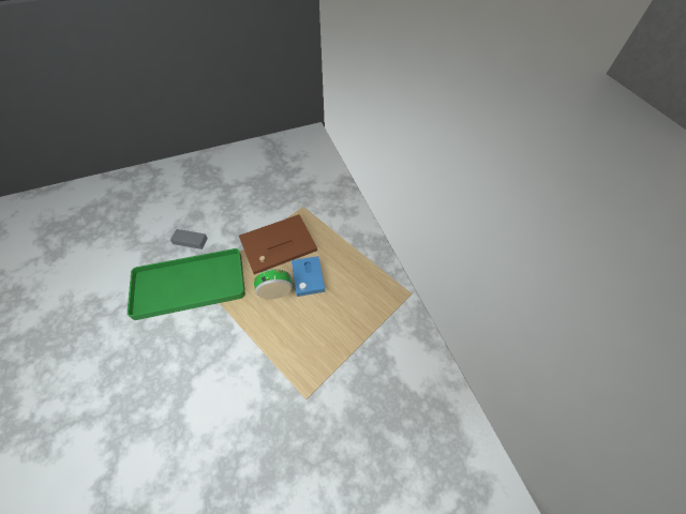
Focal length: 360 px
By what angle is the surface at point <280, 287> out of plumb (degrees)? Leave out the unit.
1
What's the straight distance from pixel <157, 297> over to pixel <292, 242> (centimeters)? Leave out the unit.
34.7
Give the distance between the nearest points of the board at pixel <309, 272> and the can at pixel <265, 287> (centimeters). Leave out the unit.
1.1
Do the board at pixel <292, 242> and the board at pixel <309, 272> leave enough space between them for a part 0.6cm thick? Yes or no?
Yes
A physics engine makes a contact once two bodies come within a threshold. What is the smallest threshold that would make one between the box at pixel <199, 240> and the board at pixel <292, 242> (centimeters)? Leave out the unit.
8.4
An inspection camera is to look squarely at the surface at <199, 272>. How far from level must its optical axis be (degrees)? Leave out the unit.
90
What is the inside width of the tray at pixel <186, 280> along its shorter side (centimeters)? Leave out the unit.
12.7
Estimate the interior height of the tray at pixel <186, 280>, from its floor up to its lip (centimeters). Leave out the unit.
1.8
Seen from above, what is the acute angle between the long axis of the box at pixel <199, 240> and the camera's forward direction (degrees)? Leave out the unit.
79
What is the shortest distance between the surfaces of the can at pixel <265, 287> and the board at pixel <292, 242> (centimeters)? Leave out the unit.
4.8
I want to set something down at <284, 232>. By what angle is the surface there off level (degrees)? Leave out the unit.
0
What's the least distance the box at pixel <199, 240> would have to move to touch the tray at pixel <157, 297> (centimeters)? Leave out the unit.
3.3
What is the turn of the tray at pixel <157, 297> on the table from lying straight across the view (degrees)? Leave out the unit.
14
